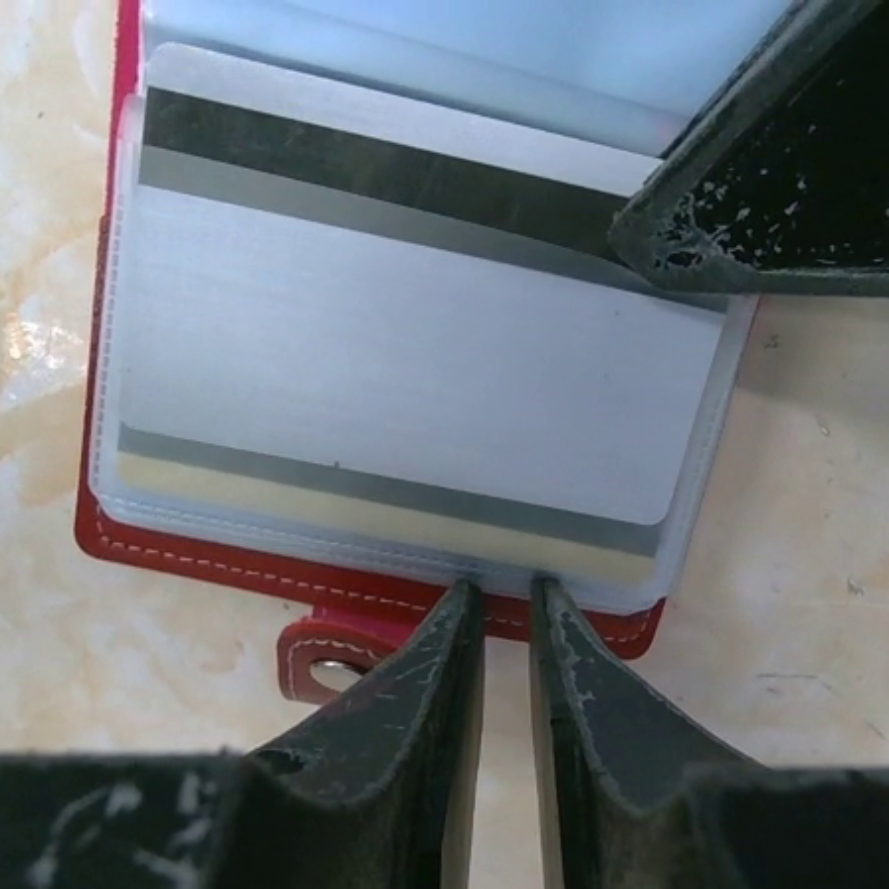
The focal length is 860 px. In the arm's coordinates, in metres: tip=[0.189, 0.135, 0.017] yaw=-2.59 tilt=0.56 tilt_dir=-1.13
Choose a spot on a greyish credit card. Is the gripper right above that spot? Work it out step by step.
Greyish credit card: pixel (404, 357)
Spot straight below the gripper: (506, 599)
Gap right in the image ≈ -0.016 m
Gap up in the image ≈ 0.043 m
Image right, in the arm's axes = (cos(yaw), sin(yaw)) = (cos(-2.59), sin(-2.59)) = (-0.852, -0.524)
Image up, in the arm's axes = (-sin(yaw), cos(yaw)) = (0.524, -0.852)
Move = gap right · image right + gap up · image up = -0.016 · (-0.852, -0.524) + 0.043 · (0.524, -0.852) = (0.036, -0.028) m
Target = tip + move = (0.189, 0.135) + (0.036, -0.028) = (0.225, 0.107) m
Distance to move = √(0.036² + (-0.028)²) = 0.046 m
Lined up (within 0.02 m)? 0.046 ≥ 0.02, so no
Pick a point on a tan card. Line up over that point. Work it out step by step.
Tan card: pixel (345, 519)
Spot straight below the gripper: (506, 599)
Gap right in the image ≈ -0.026 m
Gap up in the image ≈ 0.017 m
Image right, in the arm's axes = (cos(yaw), sin(yaw)) = (cos(-2.59), sin(-2.59)) = (-0.852, -0.524)
Image up, in the arm's axes = (-sin(yaw), cos(yaw)) = (0.524, -0.852)
Move = gap right · image right + gap up · image up = -0.026 · (-0.852, -0.524) + 0.017 · (0.524, -0.852) = (0.031, -0.001) m
Target = tip + move = (0.189, 0.135) + (0.031, -0.001) = (0.220, 0.134) m
Distance to move = √(0.031² + (-0.001)²) = 0.031 m
Lined up to begin with (within 0.02 m)? 0.031 ≥ 0.02, so no
